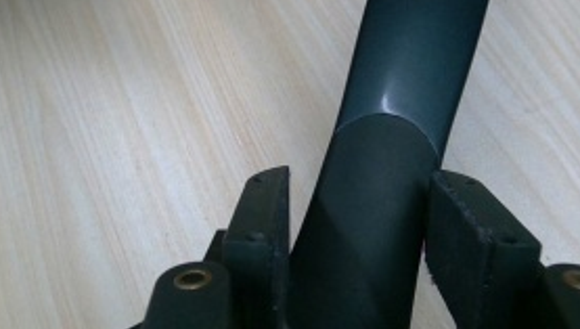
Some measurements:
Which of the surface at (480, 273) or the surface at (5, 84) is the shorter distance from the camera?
the surface at (480, 273)
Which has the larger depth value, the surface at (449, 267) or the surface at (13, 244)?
the surface at (13, 244)
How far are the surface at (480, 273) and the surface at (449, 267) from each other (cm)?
approximately 1.4 centimetres
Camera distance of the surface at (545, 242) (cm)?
approximately 18.3 centimetres
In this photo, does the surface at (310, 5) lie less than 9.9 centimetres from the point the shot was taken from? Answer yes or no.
no
